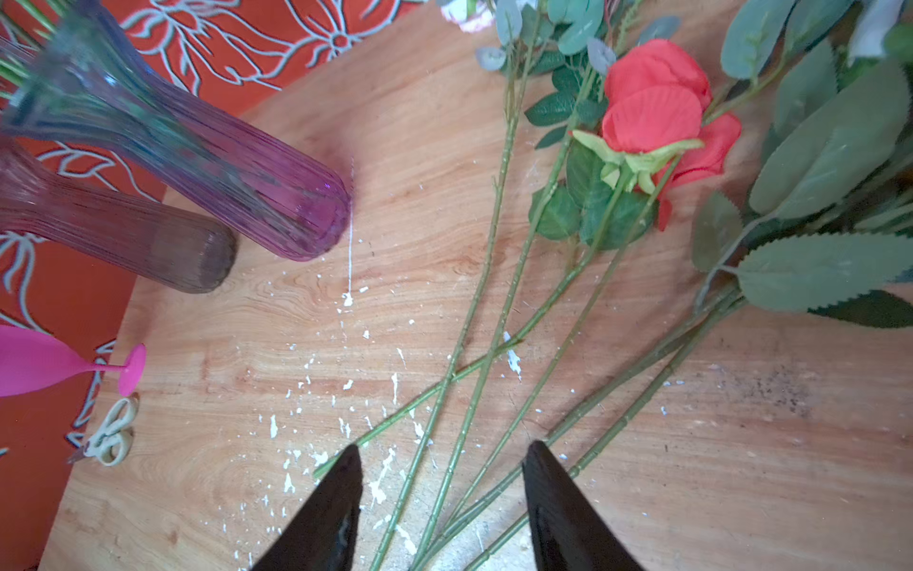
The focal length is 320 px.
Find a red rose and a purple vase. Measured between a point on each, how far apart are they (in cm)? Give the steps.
Red rose: at (657, 86), depth ≈ 18.1 cm
Purple vase: at (93, 98), depth ≈ 19.2 cm
Difference across the image ≈ 33.3 cm
Depth difference = 19.2 - 18.1 = 1.1 cm
Straight-line distance = √(difference across the image² + depth difference²) = √(33.3² + 1.1²) = 33.3 cm
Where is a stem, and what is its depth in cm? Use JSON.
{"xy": [730, 306], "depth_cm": 16.7}
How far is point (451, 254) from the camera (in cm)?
27.7
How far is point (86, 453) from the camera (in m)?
0.475
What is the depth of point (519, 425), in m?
0.212
